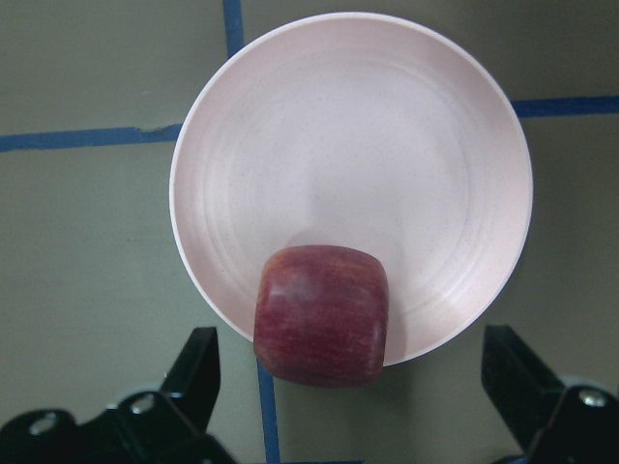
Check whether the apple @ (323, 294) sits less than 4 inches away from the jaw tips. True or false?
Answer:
true
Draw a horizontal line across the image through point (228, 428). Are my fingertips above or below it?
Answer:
above
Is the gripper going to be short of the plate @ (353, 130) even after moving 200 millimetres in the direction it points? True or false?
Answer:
false
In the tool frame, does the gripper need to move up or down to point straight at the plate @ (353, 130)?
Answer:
up
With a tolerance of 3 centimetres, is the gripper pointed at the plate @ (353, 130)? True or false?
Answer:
false
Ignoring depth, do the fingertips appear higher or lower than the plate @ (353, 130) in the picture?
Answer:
lower
